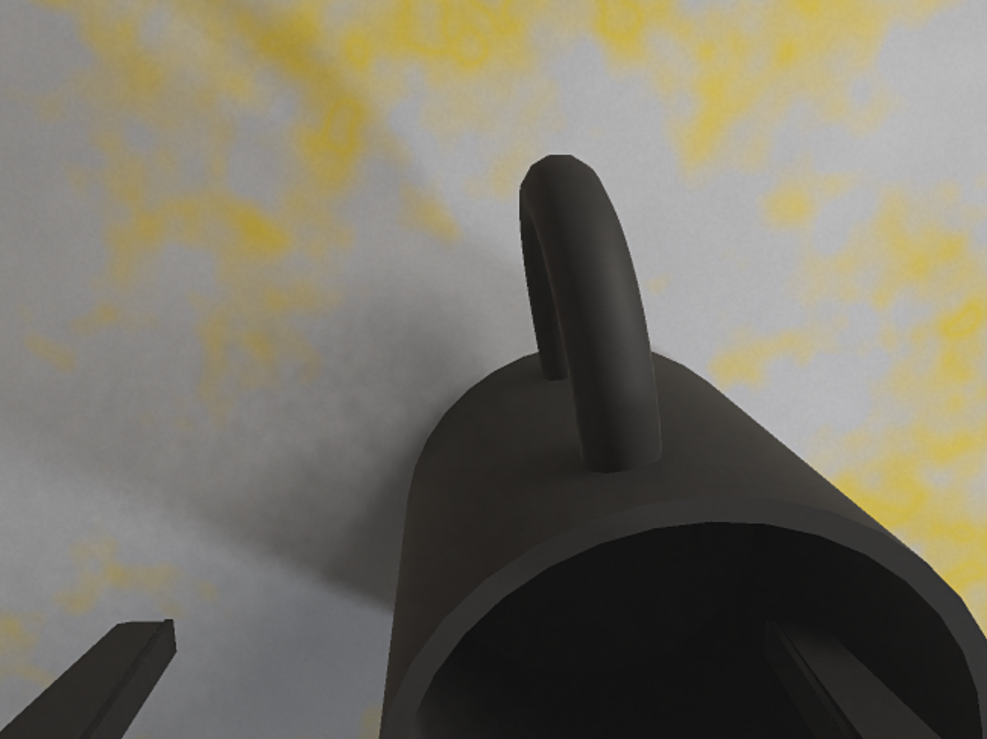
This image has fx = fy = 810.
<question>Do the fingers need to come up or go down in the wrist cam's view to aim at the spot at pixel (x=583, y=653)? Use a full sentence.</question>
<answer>To point right at the spot at pixel (x=583, y=653), the image-frame shift for the gripper is down.</answer>
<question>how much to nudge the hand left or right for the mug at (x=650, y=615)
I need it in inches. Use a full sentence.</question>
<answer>Seen from the wrist camera, the mug at (x=650, y=615) is offset from the fingertips by 1.5 inches to the right.</answer>
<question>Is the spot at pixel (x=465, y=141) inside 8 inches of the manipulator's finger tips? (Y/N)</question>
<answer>Y</answer>
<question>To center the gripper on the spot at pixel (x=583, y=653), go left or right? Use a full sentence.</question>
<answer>Compared with the jaws, the spot at pixel (x=583, y=653) is off to the right.</answer>
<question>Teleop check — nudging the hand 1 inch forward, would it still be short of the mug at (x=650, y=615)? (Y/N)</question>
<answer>Y</answer>
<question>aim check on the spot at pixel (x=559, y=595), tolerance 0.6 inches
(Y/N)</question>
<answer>N</answer>
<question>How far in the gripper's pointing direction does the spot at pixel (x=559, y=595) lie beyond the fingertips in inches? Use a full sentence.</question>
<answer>The approach-axis offset between the TCP and the spot at pixel (x=559, y=595) is 2.4 inches.</answer>
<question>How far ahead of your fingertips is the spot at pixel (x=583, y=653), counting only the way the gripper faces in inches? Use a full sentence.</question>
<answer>Ignoring sideways offset, the spot at pixel (x=583, y=653) is ahead of the fingertips along the approach axis by 2.4 inches.</answer>
